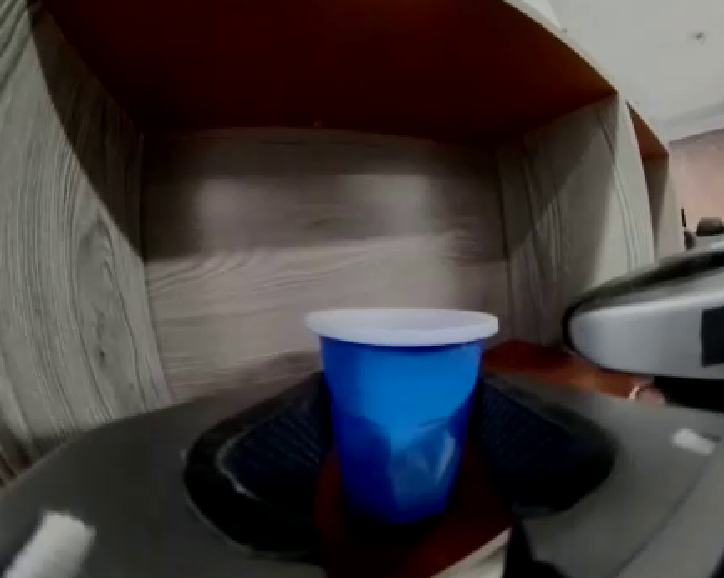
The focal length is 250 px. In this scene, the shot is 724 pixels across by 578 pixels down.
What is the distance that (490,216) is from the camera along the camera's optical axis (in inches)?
8.47

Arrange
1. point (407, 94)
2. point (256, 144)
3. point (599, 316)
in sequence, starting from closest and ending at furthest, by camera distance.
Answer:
1. point (599, 316)
2. point (407, 94)
3. point (256, 144)

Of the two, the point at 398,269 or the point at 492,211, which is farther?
the point at 492,211

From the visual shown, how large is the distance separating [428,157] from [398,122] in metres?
0.04

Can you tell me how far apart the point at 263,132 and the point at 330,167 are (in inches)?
2.08

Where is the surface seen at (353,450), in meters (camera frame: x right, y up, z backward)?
(-0.004, -0.055, -0.080)

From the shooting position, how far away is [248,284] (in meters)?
0.16

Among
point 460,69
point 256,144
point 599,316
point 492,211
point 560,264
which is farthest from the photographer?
point 492,211

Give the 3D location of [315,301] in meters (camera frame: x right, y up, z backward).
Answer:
(-0.032, -0.009, -0.173)

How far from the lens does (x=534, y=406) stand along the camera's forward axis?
0.05 m

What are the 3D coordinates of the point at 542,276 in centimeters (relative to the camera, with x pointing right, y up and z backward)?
(16.0, 0.8, -19.2)

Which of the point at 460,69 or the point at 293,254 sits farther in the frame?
the point at 293,254

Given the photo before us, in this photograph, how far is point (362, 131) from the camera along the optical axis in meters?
0.17

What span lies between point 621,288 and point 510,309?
6.67 inches

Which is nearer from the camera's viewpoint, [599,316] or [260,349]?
[599,316]

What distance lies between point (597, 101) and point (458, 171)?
5.05 inches

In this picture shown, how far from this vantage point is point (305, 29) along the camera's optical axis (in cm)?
7.1

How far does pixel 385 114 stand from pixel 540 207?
153 millimetres

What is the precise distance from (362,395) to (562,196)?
0.21m

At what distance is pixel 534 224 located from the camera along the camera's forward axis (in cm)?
18.9

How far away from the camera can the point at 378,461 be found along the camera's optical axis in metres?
0.08

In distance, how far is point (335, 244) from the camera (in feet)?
0.57

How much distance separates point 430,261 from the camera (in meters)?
0.20
